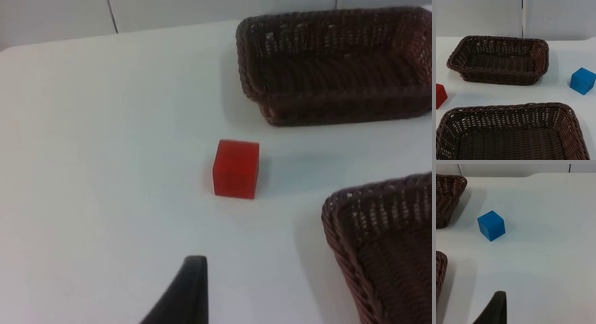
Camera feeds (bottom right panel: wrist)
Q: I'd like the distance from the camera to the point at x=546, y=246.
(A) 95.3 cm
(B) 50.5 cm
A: B
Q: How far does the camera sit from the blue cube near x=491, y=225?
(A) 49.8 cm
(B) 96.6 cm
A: A
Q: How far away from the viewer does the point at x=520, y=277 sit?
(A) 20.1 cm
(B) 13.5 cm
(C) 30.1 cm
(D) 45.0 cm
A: D
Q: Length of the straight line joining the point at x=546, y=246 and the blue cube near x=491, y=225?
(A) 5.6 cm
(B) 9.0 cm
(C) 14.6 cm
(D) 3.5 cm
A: C
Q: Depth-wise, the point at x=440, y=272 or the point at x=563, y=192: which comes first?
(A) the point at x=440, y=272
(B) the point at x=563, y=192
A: A
